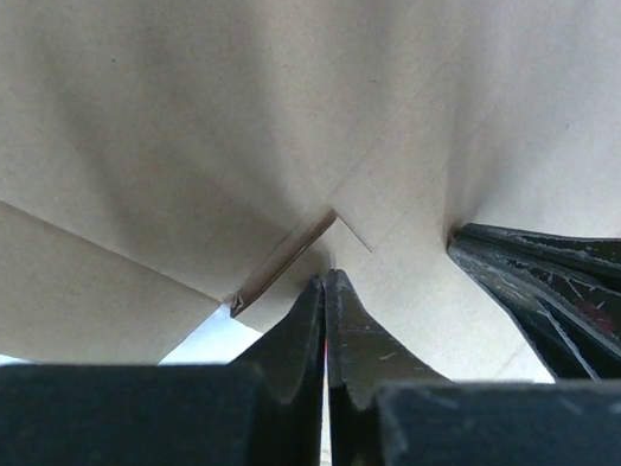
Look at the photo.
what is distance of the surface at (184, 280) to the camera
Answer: 0.131 m.
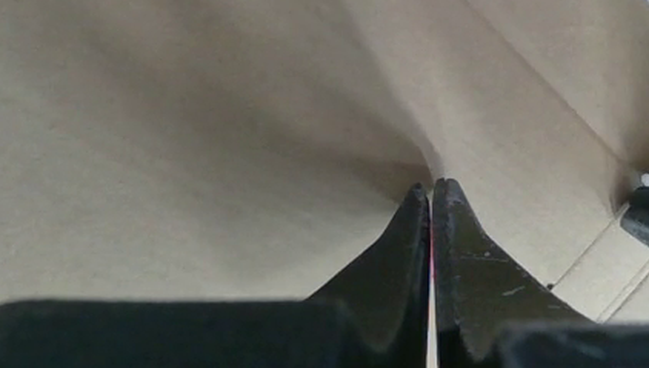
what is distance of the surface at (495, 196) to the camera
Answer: 0.163 m.
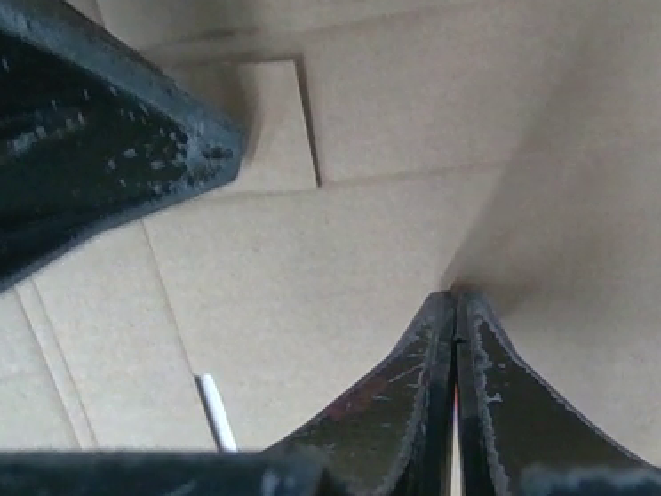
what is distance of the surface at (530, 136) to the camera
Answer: 0.133 m.
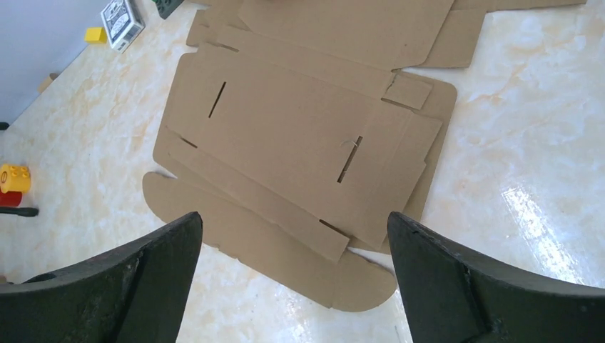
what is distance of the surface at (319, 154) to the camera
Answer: 0.320 m.
